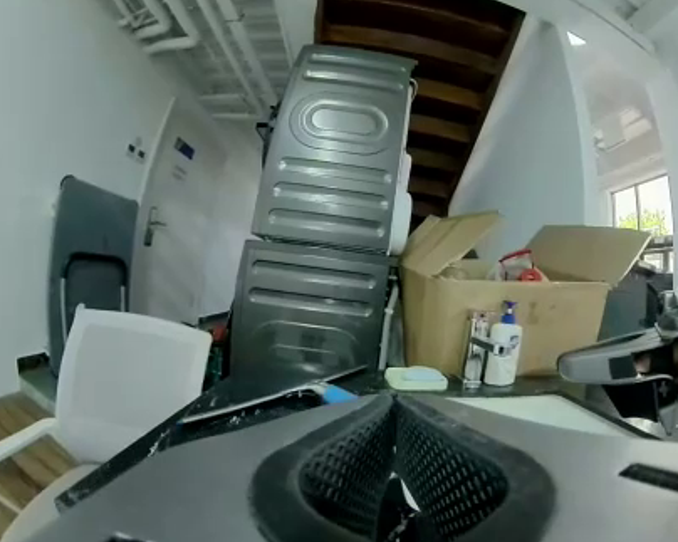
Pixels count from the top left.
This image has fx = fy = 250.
distance camera the spot at 182,286
Roughly is fine.
around 258 centimetres
Less than 50 centimetres between the lens and the spot at 348,328? Answer yes or no.
no
distance from the spot at 363,356 to the spot at 390,302? Roughly is fine.
around 21 centimetres
What's the camera depth reading for the spot at 276,178? Roughly is fine.
around 88 centimetres
Need the camera-distance difference: the spot at 521,168 minus the spot at 390,302. Roughly is fine.
around 40 centimetres
